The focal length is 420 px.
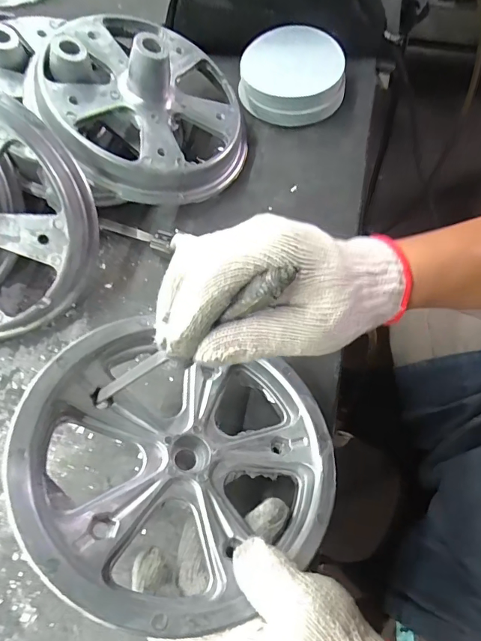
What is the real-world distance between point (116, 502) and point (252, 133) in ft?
1.37

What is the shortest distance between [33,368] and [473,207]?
4.009 ft

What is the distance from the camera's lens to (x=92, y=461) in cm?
37.3

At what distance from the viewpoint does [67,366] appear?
0.30 m

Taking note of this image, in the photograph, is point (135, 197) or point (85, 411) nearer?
point (85, 411)

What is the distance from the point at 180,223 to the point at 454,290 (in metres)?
0.30

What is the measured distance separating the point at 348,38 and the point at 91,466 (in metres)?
0.53

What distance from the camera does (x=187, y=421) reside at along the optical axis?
0.32 m

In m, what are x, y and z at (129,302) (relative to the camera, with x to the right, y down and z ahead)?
(-0.106, -0.015, 0.437)

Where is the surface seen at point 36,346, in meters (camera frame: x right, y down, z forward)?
(-0.191, 0.028, 0.429)

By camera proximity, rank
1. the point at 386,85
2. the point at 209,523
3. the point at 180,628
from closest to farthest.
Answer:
the point at 180,628 < the point at 209,523 < the point at 386,85

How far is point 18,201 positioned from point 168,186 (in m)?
0.14

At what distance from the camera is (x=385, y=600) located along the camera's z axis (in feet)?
1.30

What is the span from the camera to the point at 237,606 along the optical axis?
9.42 inches

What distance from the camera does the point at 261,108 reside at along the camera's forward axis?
498 millimetres

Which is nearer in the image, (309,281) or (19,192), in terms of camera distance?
(309,281)

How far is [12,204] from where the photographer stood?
1.413ft

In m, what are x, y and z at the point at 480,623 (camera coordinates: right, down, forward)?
(0.222, 0.281, 0.337)

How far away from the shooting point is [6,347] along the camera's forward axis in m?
0.43

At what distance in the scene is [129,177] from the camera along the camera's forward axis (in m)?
0.43

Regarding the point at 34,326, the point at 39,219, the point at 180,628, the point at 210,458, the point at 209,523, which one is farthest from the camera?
the point at 34,326

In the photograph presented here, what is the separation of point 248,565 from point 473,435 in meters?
0.30

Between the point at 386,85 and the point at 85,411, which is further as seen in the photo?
the point at 386,85
